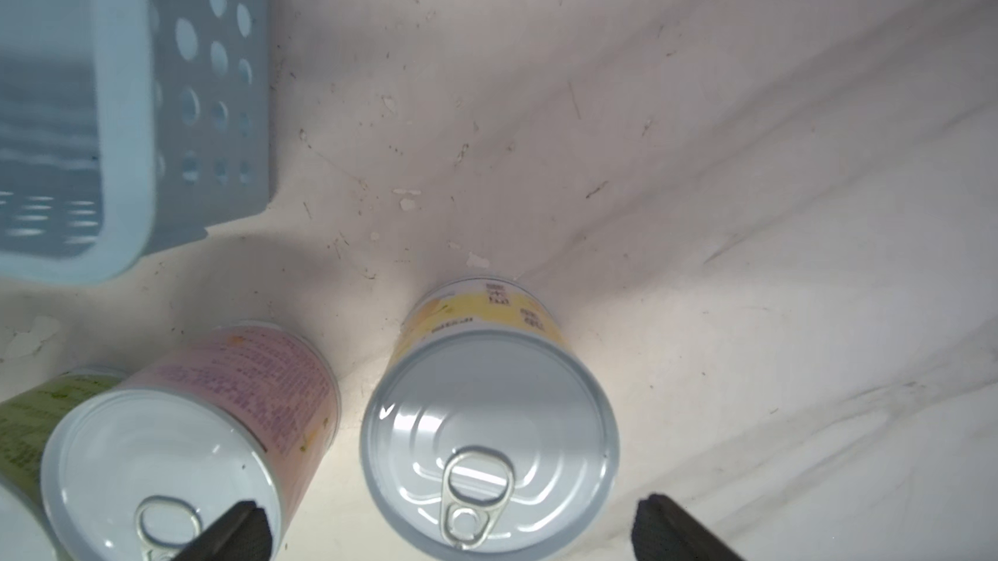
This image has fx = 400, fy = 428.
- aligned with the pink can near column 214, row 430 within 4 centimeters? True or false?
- False
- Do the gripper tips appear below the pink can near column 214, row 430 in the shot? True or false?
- True
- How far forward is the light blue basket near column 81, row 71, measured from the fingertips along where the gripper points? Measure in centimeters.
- Approximately 10.7 centimeters
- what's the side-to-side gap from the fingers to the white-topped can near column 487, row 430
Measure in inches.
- 0.4 inches to the right
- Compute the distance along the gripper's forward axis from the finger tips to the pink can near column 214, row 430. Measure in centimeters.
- Approximately 2.4 centimeters
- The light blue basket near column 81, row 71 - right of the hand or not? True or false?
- False
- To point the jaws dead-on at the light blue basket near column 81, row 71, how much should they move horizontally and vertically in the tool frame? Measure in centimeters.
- 14.2 centimeters to the left; 9.2 centimeters up
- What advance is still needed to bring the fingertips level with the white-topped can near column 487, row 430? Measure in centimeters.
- Approximately 2.5 centimeters
